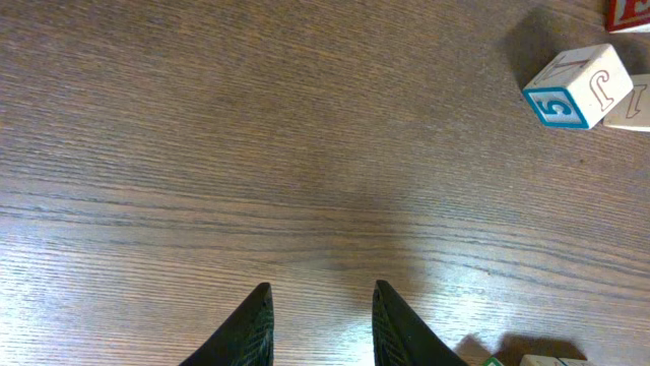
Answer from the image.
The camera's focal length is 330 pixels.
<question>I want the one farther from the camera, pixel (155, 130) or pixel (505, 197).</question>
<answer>pixel (505, 197)</answer>
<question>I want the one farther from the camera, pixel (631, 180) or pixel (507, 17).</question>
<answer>pixel (631, 180)</answer>
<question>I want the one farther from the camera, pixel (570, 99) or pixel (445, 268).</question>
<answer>pixel (445, 268)</answer>
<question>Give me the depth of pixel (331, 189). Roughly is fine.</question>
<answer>approximately 18 centimeters</answer>
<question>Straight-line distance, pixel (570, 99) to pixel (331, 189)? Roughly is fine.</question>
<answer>approximately 13 centimeters</answer>
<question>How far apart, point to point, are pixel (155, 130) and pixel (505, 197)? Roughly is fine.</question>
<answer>approximately 20 centimeters</answer>
